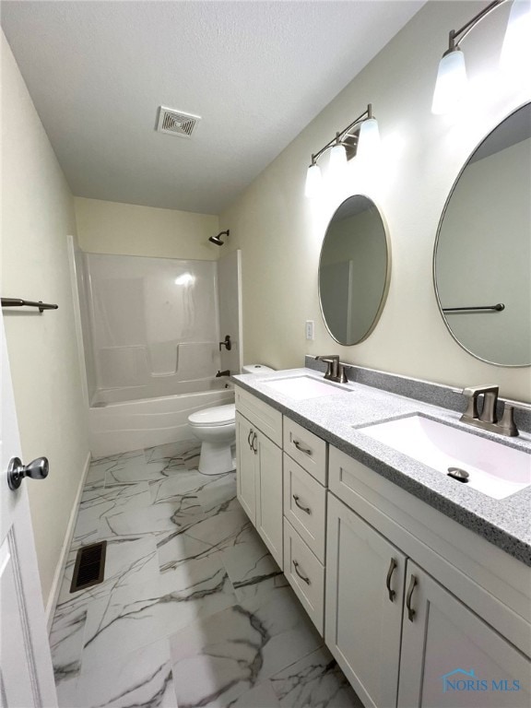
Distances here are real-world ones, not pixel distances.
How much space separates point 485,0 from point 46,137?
2.22 meters

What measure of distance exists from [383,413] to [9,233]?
1.57 m

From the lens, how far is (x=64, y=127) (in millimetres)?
1739

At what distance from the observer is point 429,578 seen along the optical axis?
0.62 meters

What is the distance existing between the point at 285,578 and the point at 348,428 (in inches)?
38.5

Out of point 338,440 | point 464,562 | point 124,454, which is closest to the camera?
point 464,562

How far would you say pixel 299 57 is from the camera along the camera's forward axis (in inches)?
50.7

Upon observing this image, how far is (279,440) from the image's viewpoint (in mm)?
1241

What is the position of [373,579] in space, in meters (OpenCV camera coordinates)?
(0.29, 0.59, 0.77)

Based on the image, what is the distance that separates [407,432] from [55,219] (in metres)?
2.38

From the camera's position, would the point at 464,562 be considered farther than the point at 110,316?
No

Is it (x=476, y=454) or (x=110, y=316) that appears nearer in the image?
(x=476, y=454)

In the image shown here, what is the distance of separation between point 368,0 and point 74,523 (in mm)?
2833

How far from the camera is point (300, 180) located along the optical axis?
1854mm

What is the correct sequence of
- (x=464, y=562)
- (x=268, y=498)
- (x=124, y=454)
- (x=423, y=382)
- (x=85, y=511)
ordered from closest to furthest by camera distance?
(x=464, y=562) < (x=423, y=382) < (x=268, y=498) < (x=85, y=511) < (x=124, y=454)

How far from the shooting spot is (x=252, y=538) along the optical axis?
1.62m

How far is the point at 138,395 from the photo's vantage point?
3.32 metres

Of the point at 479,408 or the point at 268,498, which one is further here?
the point at 268,498

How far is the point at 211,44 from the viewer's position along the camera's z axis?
122cm

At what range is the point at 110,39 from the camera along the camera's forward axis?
120cm

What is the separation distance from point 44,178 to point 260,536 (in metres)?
2.39

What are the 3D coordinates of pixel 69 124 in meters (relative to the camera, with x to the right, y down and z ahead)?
(-1.15, -1.35, 1.72)

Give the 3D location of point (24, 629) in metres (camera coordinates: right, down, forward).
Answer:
(-0.54, 0.61, 0.65)
